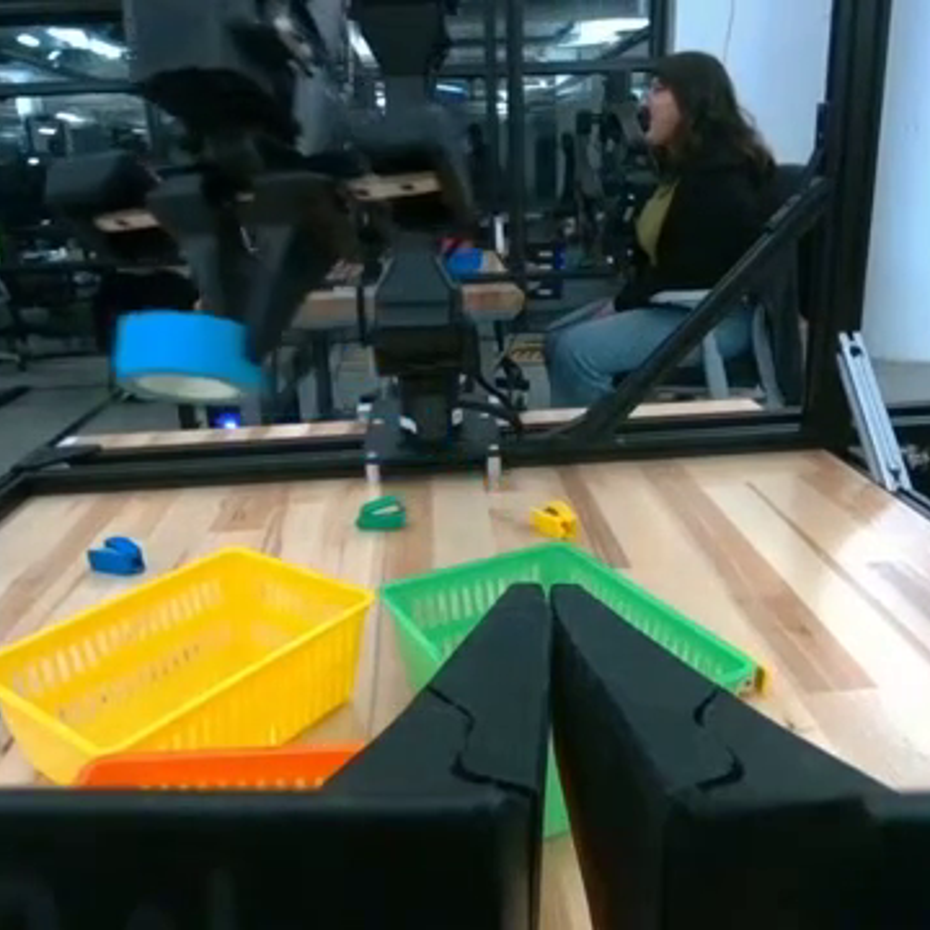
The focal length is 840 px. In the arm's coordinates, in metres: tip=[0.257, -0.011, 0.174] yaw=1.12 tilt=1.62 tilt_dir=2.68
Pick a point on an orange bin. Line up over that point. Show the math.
Orange bin: at (293, 765)
Going straight down, the gripper lands: below the image
Offset right in the image ~ -0.080 m
Offset up in the image ~ 0.154 m
Image right, in the arm's axes = (cos(yaw), sin(yaw)) = (cos(1.12), sin(1.12)) = (0.436, 0.900)
Image up, in the arm's axes = (-sin(yaw), cos(yaw)) = (-0.900, 0.436)
Move = offset right * image right + offset up * image up = -0.080 * (0.436, 0.900) + 0.154 * (-0.900, 0.436) = (-0.173, -0.005) m
Target = tip + move = (0.257, -0.011) + (-0.173, -0.005) = (0.084, -0.016) m
Length of the move = sqrt((-0.173)**2 + (-0.005)**2) = 0.173 m
Already lined up (within 0.02 m)? 0.173 >= 0.02, so no
